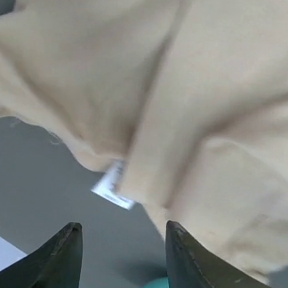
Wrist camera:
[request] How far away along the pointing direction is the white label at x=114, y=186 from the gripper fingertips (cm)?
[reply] 6.9 cm
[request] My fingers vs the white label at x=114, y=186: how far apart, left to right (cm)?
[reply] left: 0.6 cm
